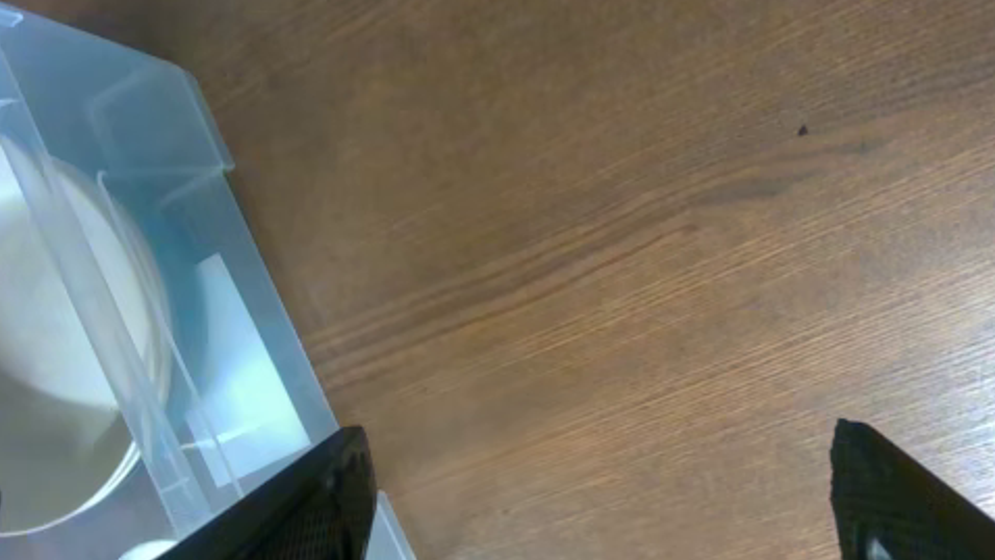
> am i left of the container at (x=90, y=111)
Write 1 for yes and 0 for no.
0
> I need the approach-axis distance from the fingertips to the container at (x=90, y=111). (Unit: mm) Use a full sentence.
The approach depth from the fingertips to the container at (x=90, y=111) is about 224 millimetres.
